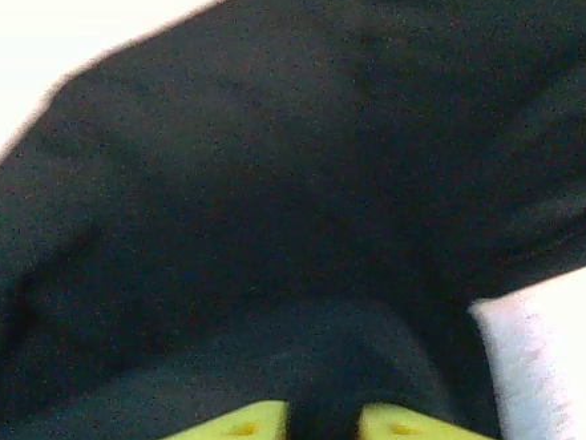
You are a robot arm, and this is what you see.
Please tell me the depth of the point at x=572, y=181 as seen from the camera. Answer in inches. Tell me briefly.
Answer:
Along the camera's viewing axis, the point at x=572, y=181 is 9.7 in out.
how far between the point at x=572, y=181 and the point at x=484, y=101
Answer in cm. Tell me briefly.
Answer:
Measured in 3D, the distance from the point at x=572, y=181 to the point at x=484, y=101 is 6.1 cm.
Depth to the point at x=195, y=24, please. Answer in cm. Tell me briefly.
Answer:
The point at x=195, y=24 lies at roughly 38.0 cm from the camera.
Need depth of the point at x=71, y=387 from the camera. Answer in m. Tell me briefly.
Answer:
The distance from the camera to the point at x=71, y=387 is 0.343 m.
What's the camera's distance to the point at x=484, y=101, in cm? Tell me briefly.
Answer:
The point at x=484, y=101 has a depth from the camera of 27.1 cm.
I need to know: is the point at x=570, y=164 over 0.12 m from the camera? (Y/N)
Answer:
Y.
